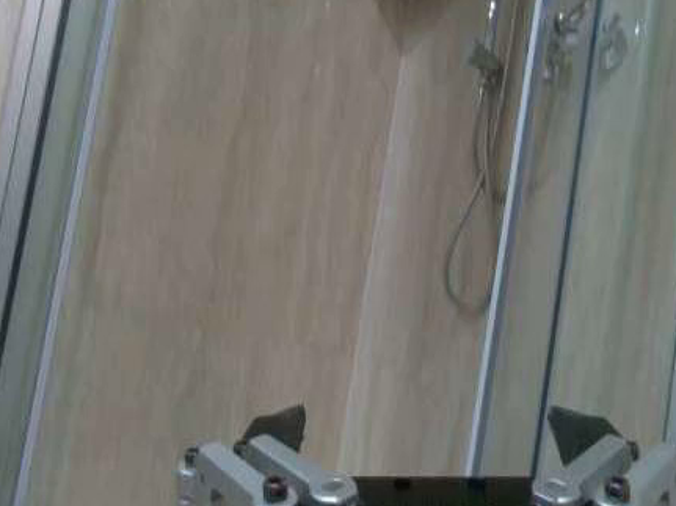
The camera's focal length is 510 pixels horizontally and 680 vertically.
Input: What is the distance between the camera and pixel <242, 353>, in centimetres?
Output: 128 centimetres
Input: What is the distance between the camera and pixel <300, 72>, in centimetres?
Output: 133 centimetres
Input: What is the distance between the camera and pixel <441, 46>, in centimetres?
Output: 137 centimetres
Input: What is the distance between the camera and pixel <405, 215>, in centimetres?
Output: 137 centimetres
Input: What is the distance between the camera and pixel <447, 107>, in centimetres?
Output: 130 centimetres
